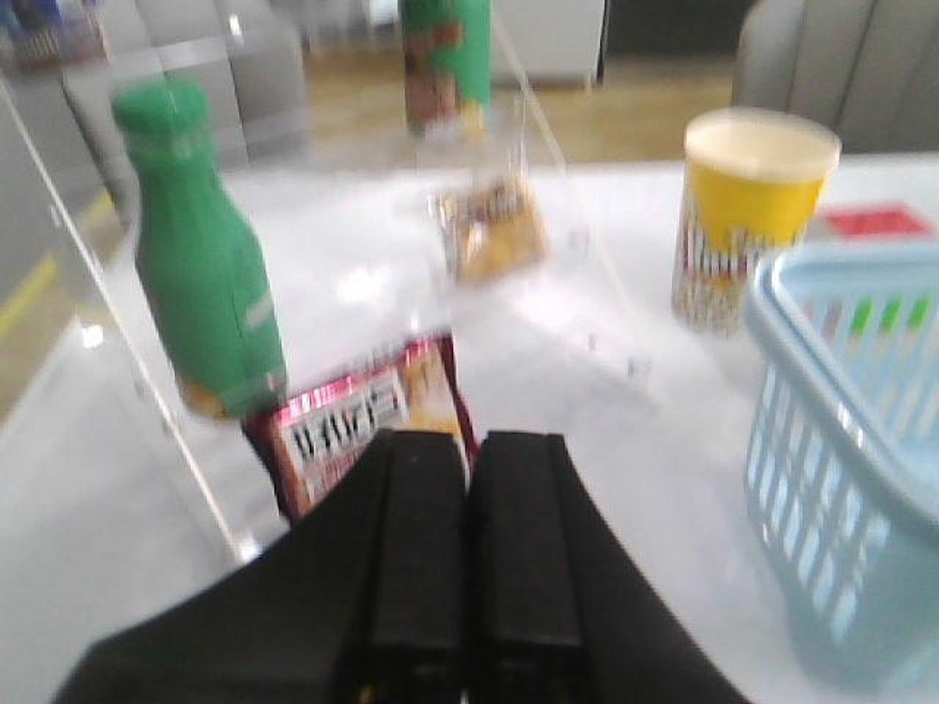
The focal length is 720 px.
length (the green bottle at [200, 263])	0.187m
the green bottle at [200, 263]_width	0.060m
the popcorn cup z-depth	0.583m
